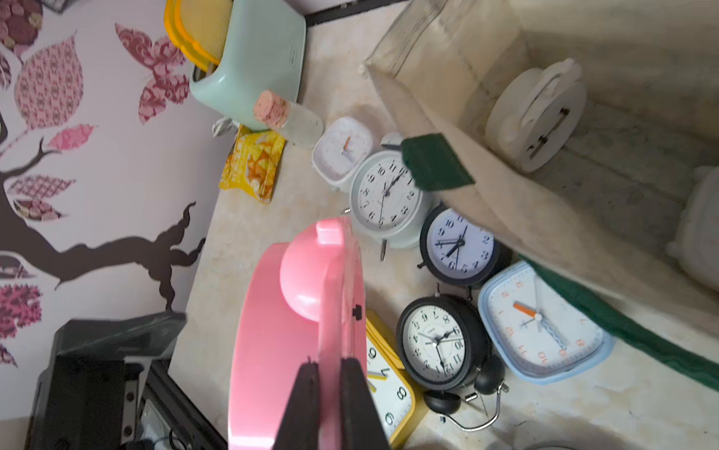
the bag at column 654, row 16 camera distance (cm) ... 23.7
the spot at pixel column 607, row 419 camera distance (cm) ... 33.1
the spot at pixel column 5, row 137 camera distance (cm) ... 49.6
